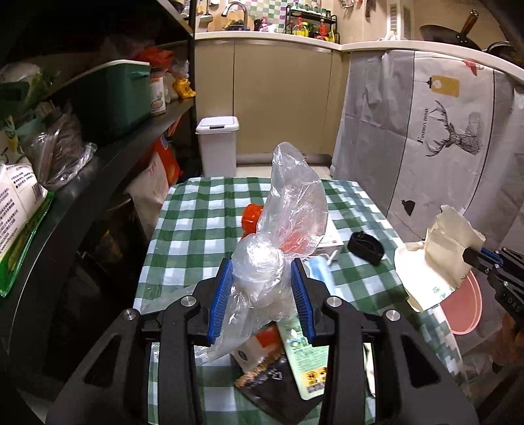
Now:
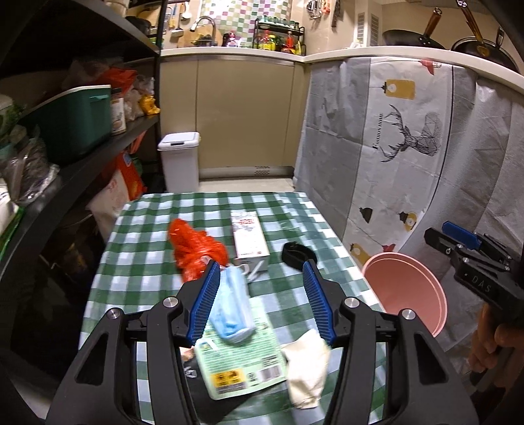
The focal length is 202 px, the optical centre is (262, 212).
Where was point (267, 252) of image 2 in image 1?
[341, 241]
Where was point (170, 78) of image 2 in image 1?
[205, 61]
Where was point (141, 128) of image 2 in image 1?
[178, 111]
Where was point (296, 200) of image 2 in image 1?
[351, 189]
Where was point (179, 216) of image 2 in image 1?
[236, 201]
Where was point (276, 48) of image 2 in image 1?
[309, 35]
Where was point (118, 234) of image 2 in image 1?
[166, 221]
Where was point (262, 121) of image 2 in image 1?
[301, 108]
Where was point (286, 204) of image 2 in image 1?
[342, 193]
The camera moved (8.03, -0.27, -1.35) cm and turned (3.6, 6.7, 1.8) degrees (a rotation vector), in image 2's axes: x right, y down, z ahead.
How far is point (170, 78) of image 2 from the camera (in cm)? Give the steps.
In image 1: (205, 61)
Lens distortion: too large to triangulate
Depth by eye ≈ 80.9 cm
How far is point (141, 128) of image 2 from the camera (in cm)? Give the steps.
In image 1: (178, 111)
Lens distortion: too large to triangulate
Depth by eye ≈ 62.8 cm
